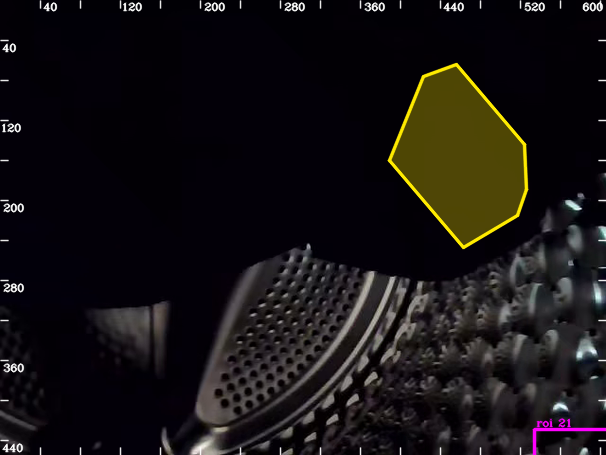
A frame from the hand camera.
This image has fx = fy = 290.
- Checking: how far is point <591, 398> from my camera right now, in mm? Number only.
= 81
